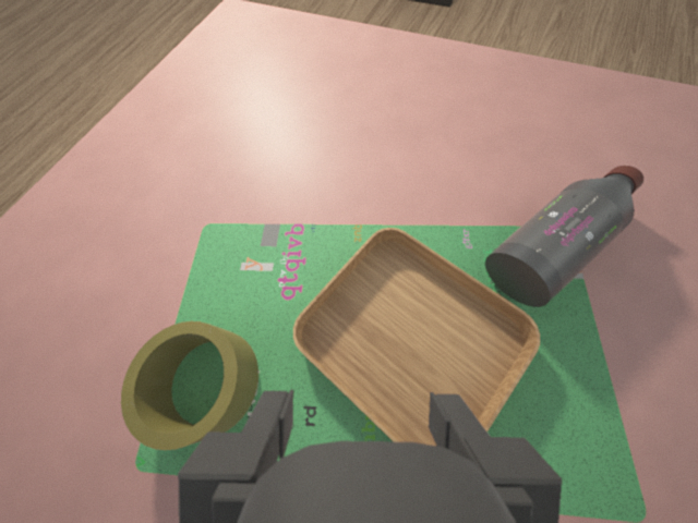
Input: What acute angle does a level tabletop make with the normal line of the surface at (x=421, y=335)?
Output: roughly 90 degrees
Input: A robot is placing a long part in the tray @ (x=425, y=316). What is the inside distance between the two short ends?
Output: roughly 0.17 m
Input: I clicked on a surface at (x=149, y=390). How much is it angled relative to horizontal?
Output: roughly 90 degrees
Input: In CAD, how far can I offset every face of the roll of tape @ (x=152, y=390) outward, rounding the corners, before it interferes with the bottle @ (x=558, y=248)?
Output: roughly 0.24 m
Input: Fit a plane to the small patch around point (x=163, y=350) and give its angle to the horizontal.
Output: roughly 89 degrees
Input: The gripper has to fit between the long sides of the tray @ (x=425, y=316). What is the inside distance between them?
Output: roughly 0.15 m
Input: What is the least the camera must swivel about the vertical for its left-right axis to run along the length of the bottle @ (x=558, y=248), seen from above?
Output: roughly 39 degrees
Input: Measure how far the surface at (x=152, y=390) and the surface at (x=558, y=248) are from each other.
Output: roughly 0.37 m
